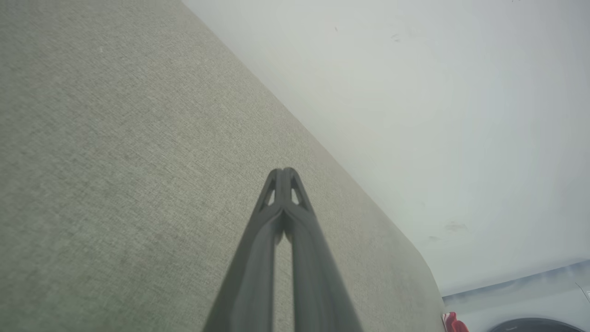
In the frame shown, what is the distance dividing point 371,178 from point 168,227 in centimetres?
68.6

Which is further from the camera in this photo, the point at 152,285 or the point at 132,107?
the point at 132,107

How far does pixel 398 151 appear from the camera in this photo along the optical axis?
688mm

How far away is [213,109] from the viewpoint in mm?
257

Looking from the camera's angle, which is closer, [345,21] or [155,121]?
[155,121]

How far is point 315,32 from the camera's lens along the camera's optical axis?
0.534m

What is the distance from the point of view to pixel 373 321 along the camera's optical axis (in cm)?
27.7

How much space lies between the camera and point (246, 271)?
0.060m

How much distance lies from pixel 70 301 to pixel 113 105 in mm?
137

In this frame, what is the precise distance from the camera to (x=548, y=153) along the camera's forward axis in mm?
634

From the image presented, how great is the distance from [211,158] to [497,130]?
0.761m

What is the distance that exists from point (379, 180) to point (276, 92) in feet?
1.454

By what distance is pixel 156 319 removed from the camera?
13.5cm

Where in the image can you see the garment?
(453, 322)

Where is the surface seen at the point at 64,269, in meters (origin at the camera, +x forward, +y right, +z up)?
(0.117, -0.127, -0.061)

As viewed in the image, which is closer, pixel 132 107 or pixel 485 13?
pixel 132 107

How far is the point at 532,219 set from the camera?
794 mm

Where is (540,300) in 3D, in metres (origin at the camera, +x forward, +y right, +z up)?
(0.883, 1.046, -0.603)
